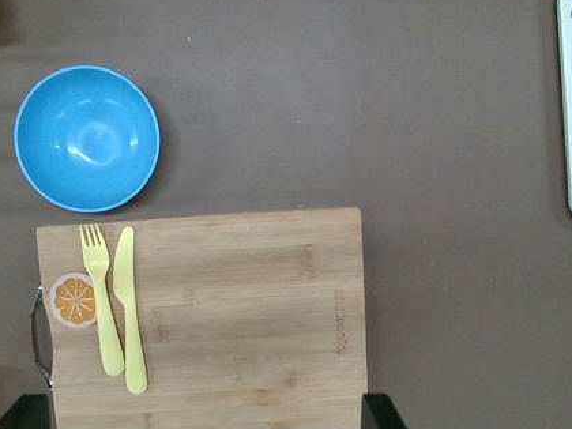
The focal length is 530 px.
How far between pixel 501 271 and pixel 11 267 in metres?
0.513

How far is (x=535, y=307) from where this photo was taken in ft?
1.904

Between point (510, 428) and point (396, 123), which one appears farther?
point (510, 428)

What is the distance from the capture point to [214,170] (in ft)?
1.758

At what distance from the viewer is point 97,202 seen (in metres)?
0.494

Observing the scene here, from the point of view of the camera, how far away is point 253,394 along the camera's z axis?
0.551 metres

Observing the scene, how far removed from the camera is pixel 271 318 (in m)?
0.544

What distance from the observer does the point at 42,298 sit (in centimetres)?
52.2

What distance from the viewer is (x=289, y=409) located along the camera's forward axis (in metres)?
0.556

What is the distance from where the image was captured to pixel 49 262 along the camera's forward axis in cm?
51.8

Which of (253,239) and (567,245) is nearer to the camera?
(253,239)

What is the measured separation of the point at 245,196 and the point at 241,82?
0.116 meters

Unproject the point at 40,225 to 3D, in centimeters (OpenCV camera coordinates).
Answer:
(-25.5, 1.1, 52.6)

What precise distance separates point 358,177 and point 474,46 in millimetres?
175

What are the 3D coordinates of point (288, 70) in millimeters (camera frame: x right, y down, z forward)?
(1, -146, 532)

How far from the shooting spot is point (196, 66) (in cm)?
52.3

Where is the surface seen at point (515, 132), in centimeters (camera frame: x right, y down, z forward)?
(23.3, -8.4, 55.9)

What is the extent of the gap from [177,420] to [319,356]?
16.3 cm

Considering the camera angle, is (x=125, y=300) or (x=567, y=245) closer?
(x=125, y=300)

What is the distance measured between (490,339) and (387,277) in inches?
5.17

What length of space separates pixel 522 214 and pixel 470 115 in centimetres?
11.7
